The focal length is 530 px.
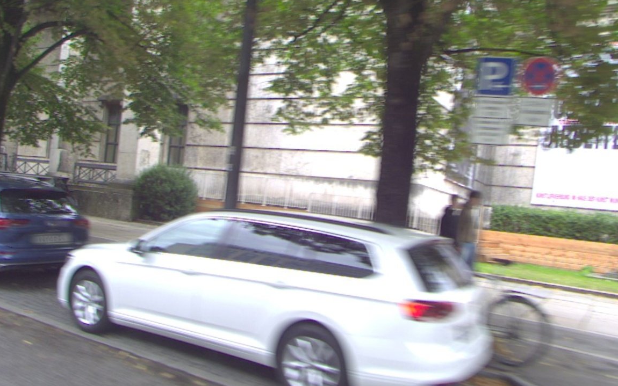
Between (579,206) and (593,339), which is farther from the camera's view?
(579,206)

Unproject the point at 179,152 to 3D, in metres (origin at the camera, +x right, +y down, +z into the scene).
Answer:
(-6.65, -1.99, 27.41)

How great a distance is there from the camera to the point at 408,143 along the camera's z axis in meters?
6.68

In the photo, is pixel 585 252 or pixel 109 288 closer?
pixel 109 288

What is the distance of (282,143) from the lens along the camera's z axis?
23769 millimetres

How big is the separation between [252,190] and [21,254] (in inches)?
674

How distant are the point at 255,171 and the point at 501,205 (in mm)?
11390

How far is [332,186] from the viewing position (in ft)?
72.3

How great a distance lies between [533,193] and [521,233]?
5938mm

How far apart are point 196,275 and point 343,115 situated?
867cm

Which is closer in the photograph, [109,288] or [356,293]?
[356,293]

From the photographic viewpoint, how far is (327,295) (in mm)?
4124

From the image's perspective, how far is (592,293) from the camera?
12.3m

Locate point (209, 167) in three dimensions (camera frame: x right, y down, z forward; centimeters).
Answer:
(-486, -119, 2590)

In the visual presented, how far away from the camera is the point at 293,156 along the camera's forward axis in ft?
76.7

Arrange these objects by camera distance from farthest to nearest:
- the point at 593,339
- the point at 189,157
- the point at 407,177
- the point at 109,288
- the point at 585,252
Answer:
the point at 189,157, the point at 585,252, the point at 593,339, the point at 407,177, the point at 109,288

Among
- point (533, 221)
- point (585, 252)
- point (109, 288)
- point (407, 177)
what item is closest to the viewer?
point (109, 288)

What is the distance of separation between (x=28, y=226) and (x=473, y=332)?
5.93 m

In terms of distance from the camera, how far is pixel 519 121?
5.84 m

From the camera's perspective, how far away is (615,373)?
5.59 metres

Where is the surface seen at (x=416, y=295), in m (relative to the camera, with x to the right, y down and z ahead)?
(0.80, 0.73, 3.91)

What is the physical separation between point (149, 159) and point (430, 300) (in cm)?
1964

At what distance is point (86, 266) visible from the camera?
219 inches
